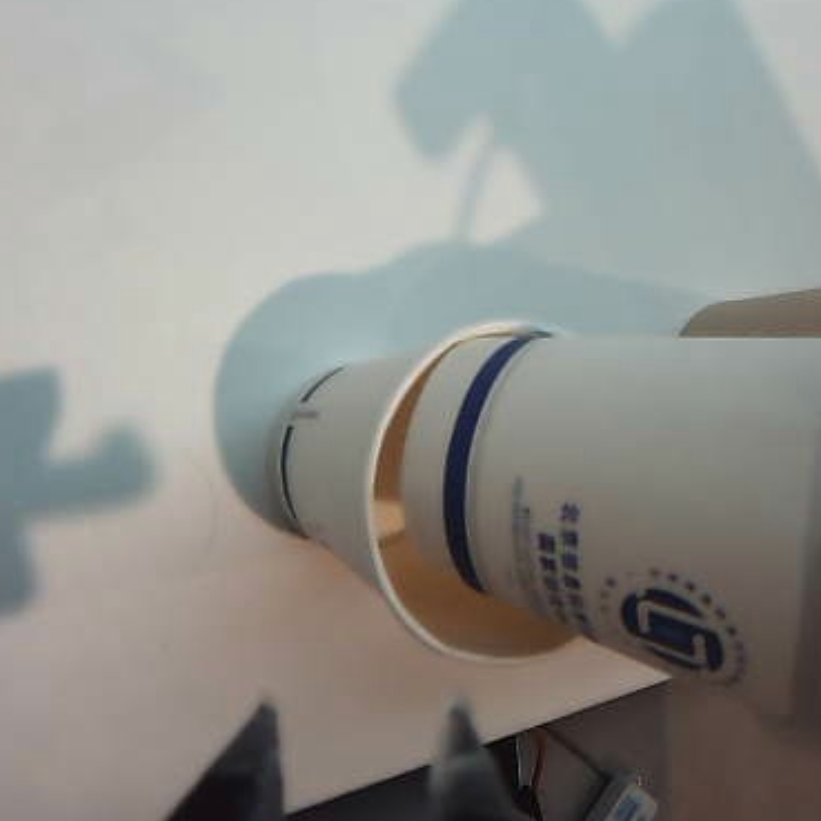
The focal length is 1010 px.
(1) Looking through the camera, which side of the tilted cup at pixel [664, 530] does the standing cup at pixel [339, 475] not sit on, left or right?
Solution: right
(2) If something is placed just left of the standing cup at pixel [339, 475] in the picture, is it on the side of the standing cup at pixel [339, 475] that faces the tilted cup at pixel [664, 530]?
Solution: no
